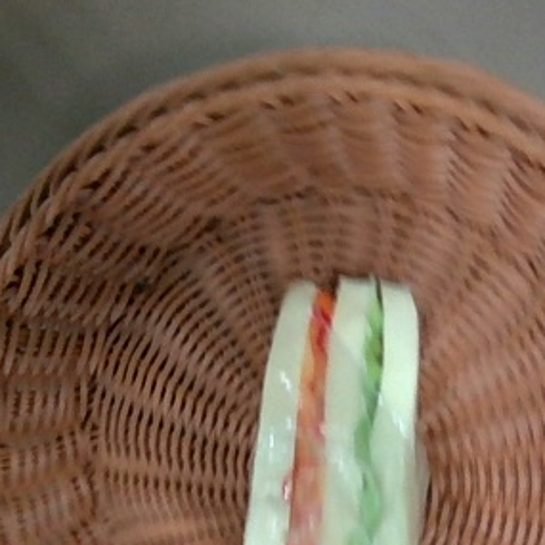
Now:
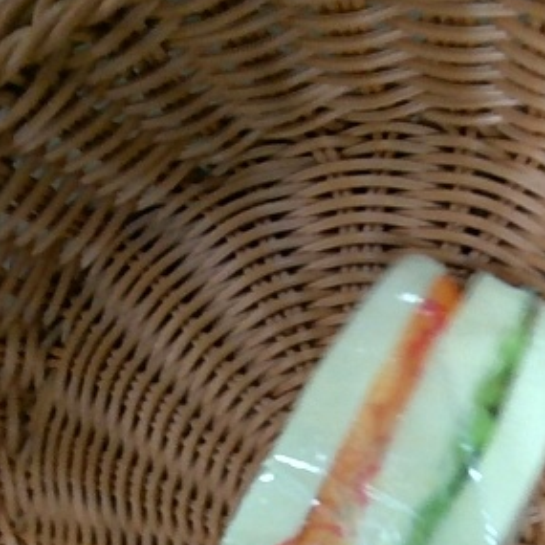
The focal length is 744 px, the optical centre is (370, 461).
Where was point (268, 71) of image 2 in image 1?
[152, 213]
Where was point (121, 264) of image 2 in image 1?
[109, 362]
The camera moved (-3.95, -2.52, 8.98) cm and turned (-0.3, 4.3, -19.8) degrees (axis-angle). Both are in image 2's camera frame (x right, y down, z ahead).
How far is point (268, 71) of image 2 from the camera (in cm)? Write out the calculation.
In image 1: (152, 213)
Lens distortion: small
Corrected for the turn = (152, 213) rotated by (0.3, -4.3, 19.8) degrees = (192, 133)
Parallax in x = 192 - 268 = -76 px
Pixels from centre = 192 - 370 = -178 px
Depth = (focal length * move right - pixels from centre * move ahead) / parallax = (744 * (-3.95) - (-178) * 8.98) / (-76) = (-2938.8 - (-1598.44)) / (-76) = -1340.36 / (-76) = 17.6 cm
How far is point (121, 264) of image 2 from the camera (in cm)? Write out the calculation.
In image 1: (109, 362)
Lens distortion: small
Corrected for the turn = (109, 362) rotated by (0.3, -4.3, 19.8) degrees = (97, 261)
Parallax in x = 97 - 121 = -24 px
Pixels from centre = 97 - 370 = -273 px
Depth = (focal length * move right - pixels from centre * move ahead) / parallax = (744 * (-3.95) - (-273) * 8.98) / (-24) = (-2938.8 - (-2451.54)) / (-24) = -487.26 / (-24) = 20.3 cm
